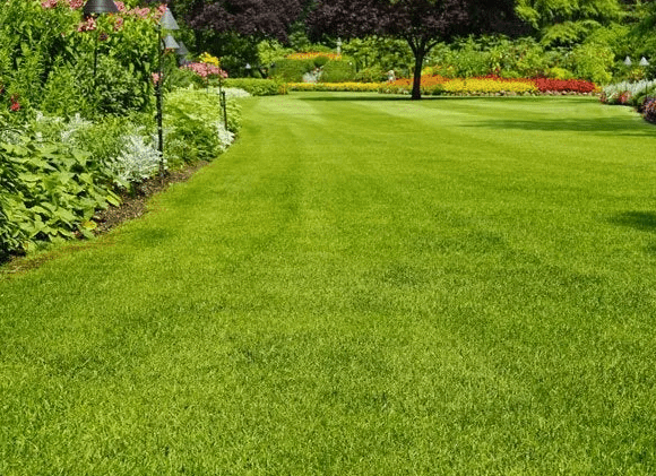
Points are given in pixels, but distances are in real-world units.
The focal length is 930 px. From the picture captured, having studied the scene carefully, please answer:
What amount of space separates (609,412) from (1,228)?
4005 mm

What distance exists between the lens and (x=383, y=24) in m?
30.9

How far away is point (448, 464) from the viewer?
10.1 feet

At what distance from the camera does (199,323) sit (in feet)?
15.5

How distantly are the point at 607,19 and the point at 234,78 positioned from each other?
53.6 ft

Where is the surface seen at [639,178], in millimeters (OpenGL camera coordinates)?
(3462, 666, -10176)

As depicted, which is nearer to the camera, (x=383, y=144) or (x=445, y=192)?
(x=445, y=192)

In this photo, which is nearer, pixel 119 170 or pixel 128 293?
pixel 128 293

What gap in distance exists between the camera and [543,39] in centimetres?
3872

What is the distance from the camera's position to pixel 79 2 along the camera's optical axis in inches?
522

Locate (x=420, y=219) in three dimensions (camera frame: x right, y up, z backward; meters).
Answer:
(0.76, 0.15, -7.64)

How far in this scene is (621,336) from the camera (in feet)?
14.3

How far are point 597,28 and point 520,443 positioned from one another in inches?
1495

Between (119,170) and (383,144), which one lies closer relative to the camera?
(119,170)

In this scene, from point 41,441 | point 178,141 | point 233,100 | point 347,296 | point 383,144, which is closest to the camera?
point 41,441

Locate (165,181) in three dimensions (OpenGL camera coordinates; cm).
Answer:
(-187, 66, -1089)

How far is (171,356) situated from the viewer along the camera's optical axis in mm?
4216

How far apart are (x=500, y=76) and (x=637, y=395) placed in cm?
3546

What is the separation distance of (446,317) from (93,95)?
7557 millimetres

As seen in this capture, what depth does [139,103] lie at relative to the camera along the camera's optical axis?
40.7ft

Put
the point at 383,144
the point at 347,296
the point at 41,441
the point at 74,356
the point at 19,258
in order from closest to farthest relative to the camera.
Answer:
1. the point at 41,441
2. the point at 74,356
3. the point at 347,296
4. the point at 19,258
5. the point at 383,144

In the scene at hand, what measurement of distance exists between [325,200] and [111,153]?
2.04 m

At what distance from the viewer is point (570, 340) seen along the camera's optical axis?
14.2 feet
